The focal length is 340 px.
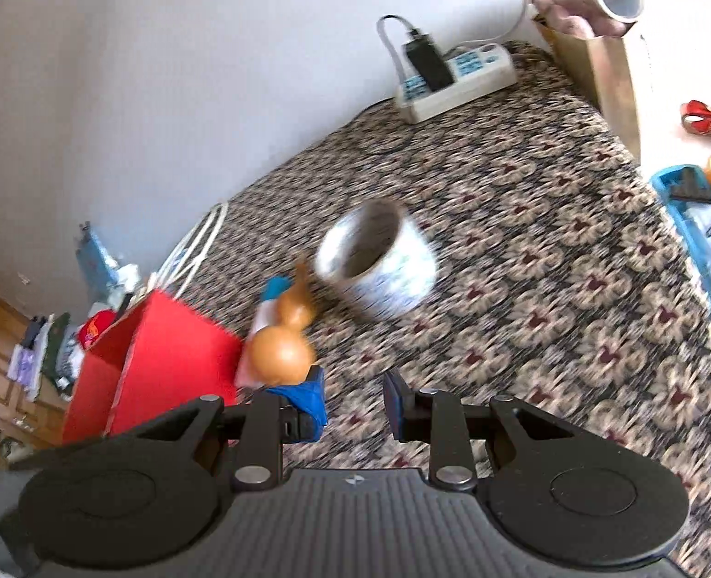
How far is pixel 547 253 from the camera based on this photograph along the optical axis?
0.722 feet

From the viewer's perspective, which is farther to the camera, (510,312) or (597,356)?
(510,312)

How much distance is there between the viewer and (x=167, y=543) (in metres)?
0.034

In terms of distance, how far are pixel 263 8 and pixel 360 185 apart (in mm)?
371

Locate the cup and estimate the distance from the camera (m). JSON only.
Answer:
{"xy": [380, 265], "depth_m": 0.233}

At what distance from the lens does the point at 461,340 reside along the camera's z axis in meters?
0.231

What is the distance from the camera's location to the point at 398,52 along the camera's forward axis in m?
0.456

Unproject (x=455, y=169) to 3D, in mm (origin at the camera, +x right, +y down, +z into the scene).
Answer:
(101, -121, 321)

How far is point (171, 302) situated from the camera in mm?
310

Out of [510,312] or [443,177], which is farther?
[443,177]

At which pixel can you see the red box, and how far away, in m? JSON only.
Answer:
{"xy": [158, 359], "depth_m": 0.274}

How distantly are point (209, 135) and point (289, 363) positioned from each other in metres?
0.548

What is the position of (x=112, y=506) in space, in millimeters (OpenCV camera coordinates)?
(-41, 37, 38)

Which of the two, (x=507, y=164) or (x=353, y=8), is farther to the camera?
(x=353, y=8)

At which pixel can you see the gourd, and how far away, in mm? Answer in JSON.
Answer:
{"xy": [283, 341], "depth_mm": 268}

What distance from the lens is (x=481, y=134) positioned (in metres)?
0.326

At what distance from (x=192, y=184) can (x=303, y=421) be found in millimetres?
746

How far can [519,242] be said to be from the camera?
0.784ft

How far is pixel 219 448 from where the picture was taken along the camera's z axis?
0.073 meters

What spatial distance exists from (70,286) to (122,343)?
1137 millimetres
